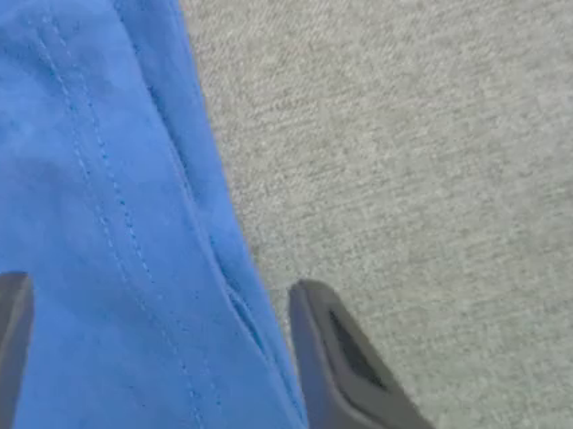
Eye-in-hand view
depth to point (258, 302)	129 millimeters
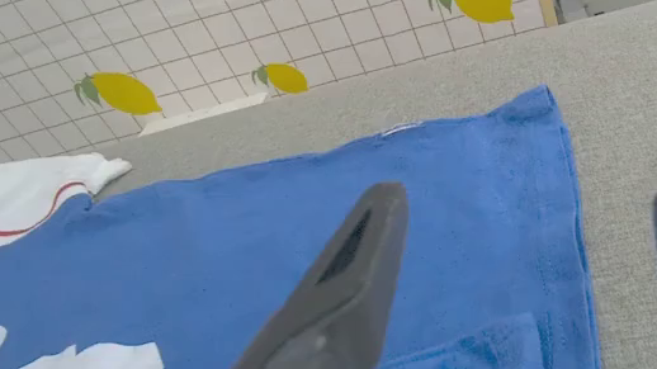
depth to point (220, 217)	354 millimeters
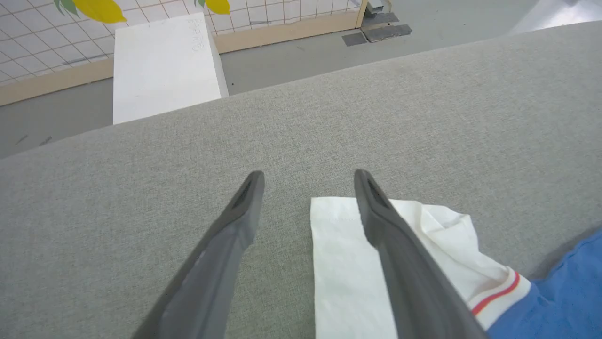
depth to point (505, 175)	186 millimeters
